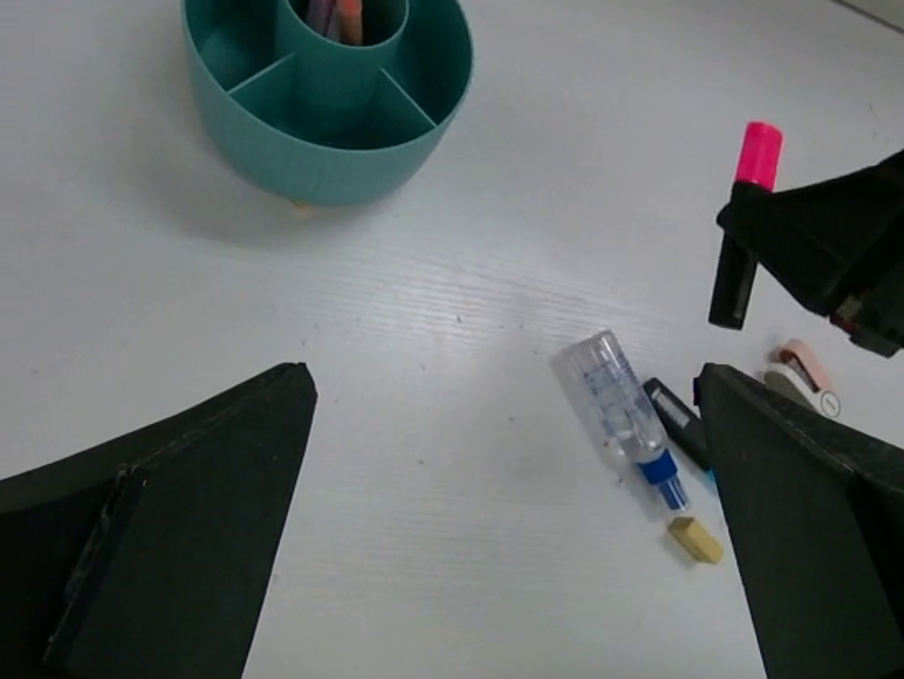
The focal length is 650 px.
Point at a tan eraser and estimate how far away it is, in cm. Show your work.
Position in the image: (696, 540)
Edge pixels: (674, 519), (718, 562)
Apparent span = √((718 − 674)² + (562 − 519)²) = 62 px
Real span ≈ 3.9 cm
Depth = focal length × real span ÷ apparent span = 650 × 3.9 ÷ 62 = 40.9 cm
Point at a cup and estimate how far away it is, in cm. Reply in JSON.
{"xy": [326, 58], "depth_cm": 31.8}
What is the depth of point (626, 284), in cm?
48.4
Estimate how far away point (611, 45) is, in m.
0.54
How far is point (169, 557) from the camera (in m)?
0.09
